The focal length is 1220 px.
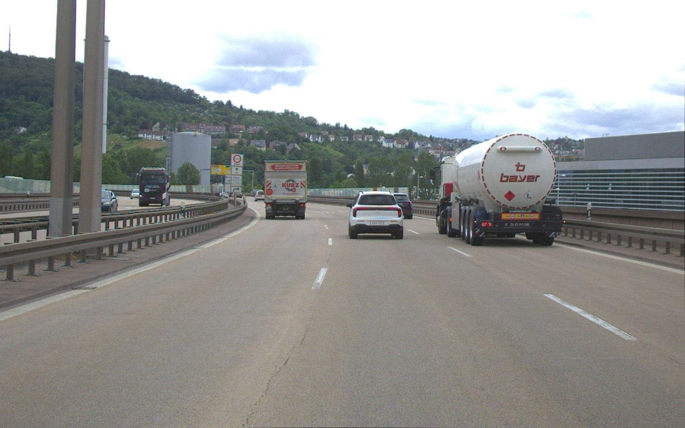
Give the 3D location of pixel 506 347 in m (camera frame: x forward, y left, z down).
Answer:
(12.18, -1.66, 1.37)

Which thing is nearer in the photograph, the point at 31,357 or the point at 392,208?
the point at 31,357

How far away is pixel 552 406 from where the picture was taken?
888cm

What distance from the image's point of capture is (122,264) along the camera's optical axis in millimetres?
24960

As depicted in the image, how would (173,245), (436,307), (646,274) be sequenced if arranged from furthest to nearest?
1. (173,245)
2. (646,274)
3. (436,307)

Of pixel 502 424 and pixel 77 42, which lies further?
pixel 77 42

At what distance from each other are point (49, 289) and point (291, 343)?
704 centimetres

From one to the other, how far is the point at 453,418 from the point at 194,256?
21482 millimetres

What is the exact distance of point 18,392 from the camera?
940cm

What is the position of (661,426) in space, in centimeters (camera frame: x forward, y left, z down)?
(813, -213, 143)

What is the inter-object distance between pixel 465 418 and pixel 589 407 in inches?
39.0

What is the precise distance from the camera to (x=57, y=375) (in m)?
10.3

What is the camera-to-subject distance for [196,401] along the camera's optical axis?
9.02 metres

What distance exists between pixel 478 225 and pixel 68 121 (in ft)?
52.7

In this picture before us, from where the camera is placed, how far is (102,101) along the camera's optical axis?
2643 cm

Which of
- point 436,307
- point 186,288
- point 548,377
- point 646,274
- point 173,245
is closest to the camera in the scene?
point 548,377

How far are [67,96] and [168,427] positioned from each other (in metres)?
19.4

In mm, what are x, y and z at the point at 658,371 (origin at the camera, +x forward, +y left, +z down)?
(10657, -2772, 1398)

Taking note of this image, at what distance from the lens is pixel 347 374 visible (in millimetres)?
10320

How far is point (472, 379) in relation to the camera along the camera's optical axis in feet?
33.3

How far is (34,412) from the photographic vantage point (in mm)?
8531

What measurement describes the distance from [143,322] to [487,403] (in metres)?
6.52
